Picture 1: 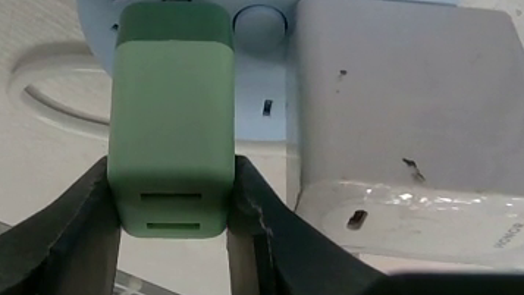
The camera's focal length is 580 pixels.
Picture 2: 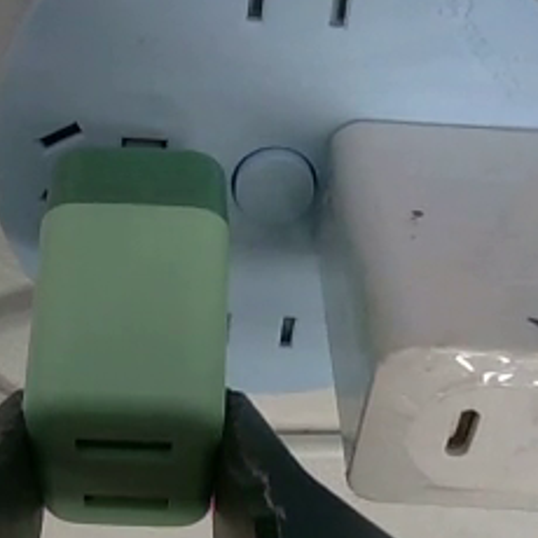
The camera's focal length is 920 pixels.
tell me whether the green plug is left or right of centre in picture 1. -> left
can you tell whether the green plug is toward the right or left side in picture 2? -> left
